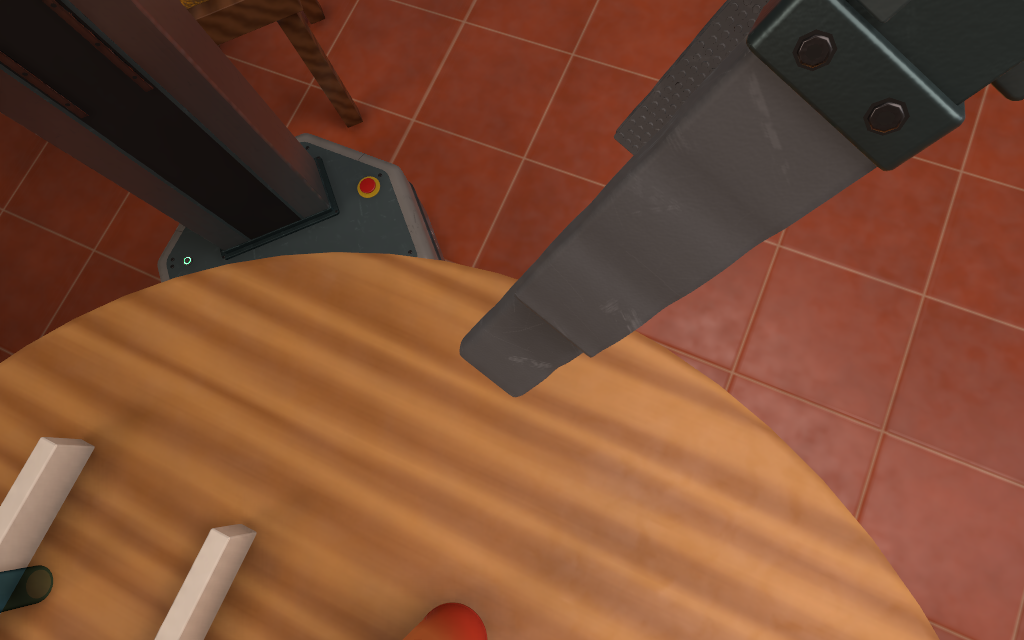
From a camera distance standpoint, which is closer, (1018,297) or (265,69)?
(1018,297)

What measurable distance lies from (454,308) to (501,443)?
13.9cm

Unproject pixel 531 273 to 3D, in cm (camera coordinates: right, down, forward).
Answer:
(0.4, -1.0, 13.2)

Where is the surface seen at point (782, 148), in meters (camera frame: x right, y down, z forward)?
(0.040, -0.025, 0.087)

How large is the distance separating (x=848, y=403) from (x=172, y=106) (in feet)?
4.434

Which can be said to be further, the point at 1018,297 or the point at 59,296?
the point at 59,296

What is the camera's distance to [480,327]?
0.536 feet

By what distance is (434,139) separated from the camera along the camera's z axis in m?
1.515

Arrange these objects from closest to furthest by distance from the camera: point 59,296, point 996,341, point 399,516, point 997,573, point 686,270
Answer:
point 686,270, point 399,516, point 997,573, point 996,341, point 59,296

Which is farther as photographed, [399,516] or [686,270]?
[399,516]

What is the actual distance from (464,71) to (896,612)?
1471 millimetres

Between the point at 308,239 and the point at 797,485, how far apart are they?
3.276 ft

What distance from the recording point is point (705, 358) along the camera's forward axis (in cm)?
130.6

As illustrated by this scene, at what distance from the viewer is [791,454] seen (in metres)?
0.517

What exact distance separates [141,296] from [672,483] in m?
0.568

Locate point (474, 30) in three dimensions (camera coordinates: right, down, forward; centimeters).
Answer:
(-10.1, -78.2, 158.5)

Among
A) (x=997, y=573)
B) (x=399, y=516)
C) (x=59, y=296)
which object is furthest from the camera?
(x=59, y=296)

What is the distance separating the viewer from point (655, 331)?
133.3 cm

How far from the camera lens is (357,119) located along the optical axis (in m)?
1.533

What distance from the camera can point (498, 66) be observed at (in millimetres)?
1549

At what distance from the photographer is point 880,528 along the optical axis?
118.6 centimetres

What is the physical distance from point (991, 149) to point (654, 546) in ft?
4.680

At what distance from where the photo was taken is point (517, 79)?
1.533 m
